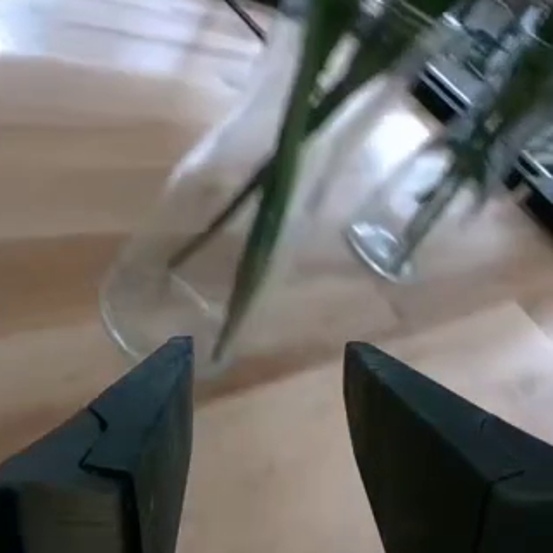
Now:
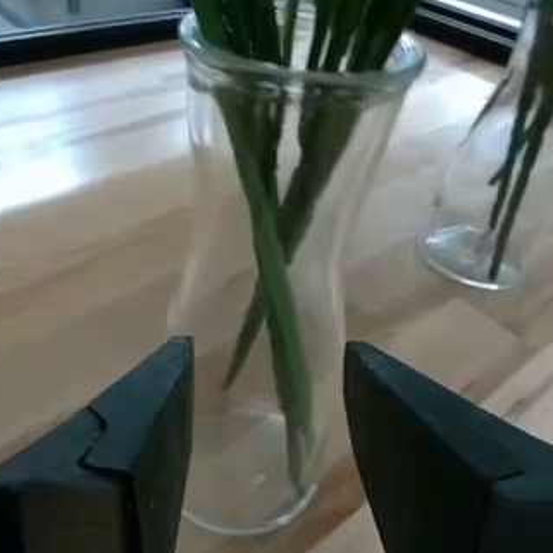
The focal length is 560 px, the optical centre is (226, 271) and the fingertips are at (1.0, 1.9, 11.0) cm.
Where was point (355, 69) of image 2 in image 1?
[423, 10]
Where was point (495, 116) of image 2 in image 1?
[436, 153]
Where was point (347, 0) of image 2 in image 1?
out of view
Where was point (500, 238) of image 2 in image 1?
[409, 246]
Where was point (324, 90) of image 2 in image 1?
[400, 12]
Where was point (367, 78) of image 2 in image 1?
[430, 20]
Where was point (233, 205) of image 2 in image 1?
[270, 91]
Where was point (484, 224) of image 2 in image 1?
[399, 234]
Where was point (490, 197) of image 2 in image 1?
[413, 212]
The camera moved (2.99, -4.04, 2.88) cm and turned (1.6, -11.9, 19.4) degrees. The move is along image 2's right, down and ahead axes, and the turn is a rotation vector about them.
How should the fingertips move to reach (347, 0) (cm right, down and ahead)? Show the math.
Same point in image 1: out of view, so can't triangulate
Estimated depth ~ 10.3 cm
Right of the camera = (x - centre x) * depth / focal length = (347 - 226) * 10.3 / 560 = 2.2 cm
Down from the camera = (y - centre y) * depth / focal length = (0 - 271) * 10.3 / 560 = -5.0 cm
Offset = (right, down, depth) - fingertips = (2.2, -5.0, 10.3) - (1.0, 1.9, 11.0) = (1.2, -6.9, -0.7) cm
Between the fingers? no
